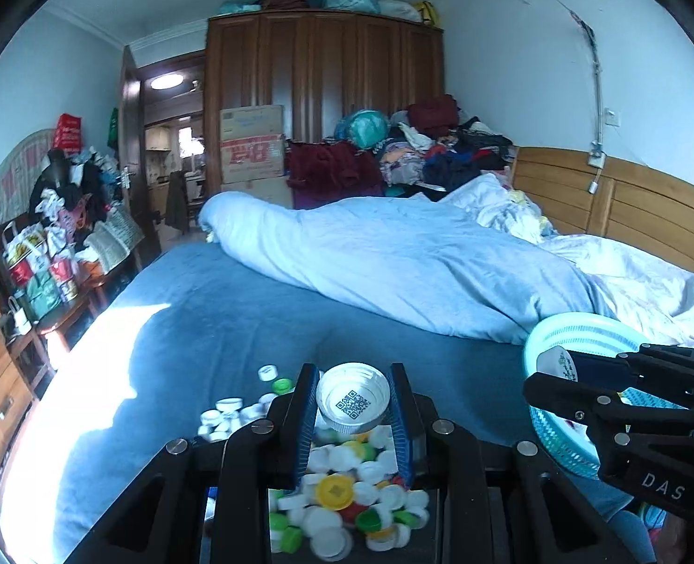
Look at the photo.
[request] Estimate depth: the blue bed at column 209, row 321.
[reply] about 62.0 centimetres
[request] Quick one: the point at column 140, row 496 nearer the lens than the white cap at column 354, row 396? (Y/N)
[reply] Y
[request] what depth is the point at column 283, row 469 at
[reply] about 6.1 centimetres
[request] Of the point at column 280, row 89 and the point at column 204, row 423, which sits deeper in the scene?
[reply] the point at column 280, row 89
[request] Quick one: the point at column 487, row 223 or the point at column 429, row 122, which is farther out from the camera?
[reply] the point at column 429, row 122
